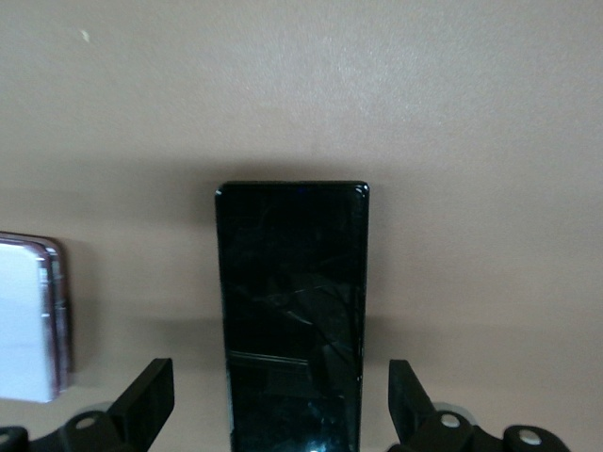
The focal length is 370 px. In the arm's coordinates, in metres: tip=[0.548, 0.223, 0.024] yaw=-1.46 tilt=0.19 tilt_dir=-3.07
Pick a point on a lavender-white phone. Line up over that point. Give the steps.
Lavender-white phone: pixel (29, 315)
Spot straight below the gripper: (283, 351)
Offset right in the image ≈ -0.123 m
Offset up in the image ≈ 0.019 m
Image right, in the arm's axes = (cos(yaw), sin(yaw)) = (cos(-1.46), sin(-1.46)) = (0.111, -0.994)
Image up, in the arm's axes = (-sin(yaw), cos(yaw)) = (0.994, 0.111)
Move = offset right × image right + offset up × image up = -0.123 × (0.111, -0.994) + 0.019 × (0.994, 0.111) = (0.005, 0.124) m
Goal = tip + move = (0.548, 0.223) + (0.005, 0.124) = (0.553, 0.347) m
Length of the move = √(0.005² + 0.124²) = 0.124 m
Lined up before moving (within 0.02 m)? 0.124 ≥ 0.02, so no
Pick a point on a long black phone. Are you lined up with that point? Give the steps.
Long black phone: pixel (292, 312)
Spot straight below the gripper: (283, 351)
Offset right in the image ≈ 0.004 m
Offset up in the image ≈ 0.021 m
Image right, in the arm's axes = (cos(yaw), sin(yaw)) = (cos(-1.46), sin(-1.46)) = (0.111, -0.994)
Image up, in the arm's axes = (-sin(yaw), cos(yaw)) = (0.994, 0.111)
Move = offset right × image right + offset up × image up = 0.004 × (0.111, -0.994) + 0.021 × (0.994, 0.111) = (0.021, -0.002) m
Goal = tip + move = (0.548, 0.223) + (0.021, -0.002) = (0.569, 0.221) m
Length of the move = √(0.021² + (-0.002)²) = 0.021 m
Lined up (within 0.02 m)? 0.021 ≥ 0.02, so no
